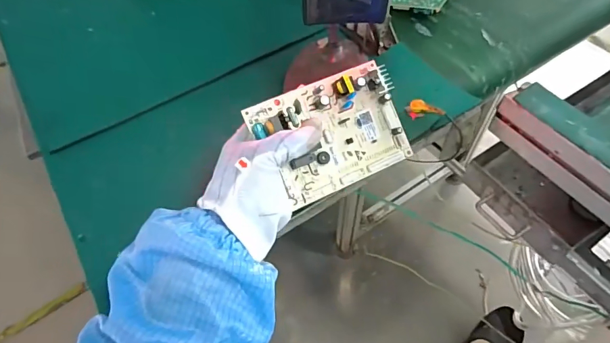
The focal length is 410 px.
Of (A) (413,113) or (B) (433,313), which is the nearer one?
(A) (413,113)

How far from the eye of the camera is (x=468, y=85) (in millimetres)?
521

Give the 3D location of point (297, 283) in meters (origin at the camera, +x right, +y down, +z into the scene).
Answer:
(-0.030, 0.425, 1.551)

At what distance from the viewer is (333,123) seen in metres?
0.382

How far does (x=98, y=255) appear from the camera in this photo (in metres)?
0.393

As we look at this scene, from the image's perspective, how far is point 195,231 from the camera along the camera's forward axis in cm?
30.0

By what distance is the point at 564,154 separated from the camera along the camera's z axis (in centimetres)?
43.3

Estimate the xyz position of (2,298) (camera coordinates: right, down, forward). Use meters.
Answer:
(-0.900, 0.377, 1.216)

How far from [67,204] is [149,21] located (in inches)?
13.21

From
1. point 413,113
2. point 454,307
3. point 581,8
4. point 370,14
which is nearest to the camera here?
point 370,14

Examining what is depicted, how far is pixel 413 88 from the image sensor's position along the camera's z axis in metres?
0.507

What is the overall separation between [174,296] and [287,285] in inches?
50.55

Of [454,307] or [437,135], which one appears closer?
[437,135]

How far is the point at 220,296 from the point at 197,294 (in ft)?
0.056

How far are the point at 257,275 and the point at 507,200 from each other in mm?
348

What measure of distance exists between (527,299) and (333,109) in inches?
25.60

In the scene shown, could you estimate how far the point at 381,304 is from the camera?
1140 mm

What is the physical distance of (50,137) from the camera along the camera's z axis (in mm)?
473

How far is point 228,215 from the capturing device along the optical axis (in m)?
0.306

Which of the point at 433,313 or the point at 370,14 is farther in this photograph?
the point at 433,313

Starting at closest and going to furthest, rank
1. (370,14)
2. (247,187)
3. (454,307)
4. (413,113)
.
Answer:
1. (247,187)
2. (370,14)
3. (413,113)
4. (454,307)

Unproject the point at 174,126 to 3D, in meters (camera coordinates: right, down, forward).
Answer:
(-0.152, -0.052, 0.474)

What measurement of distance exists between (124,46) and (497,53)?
1.696 feet
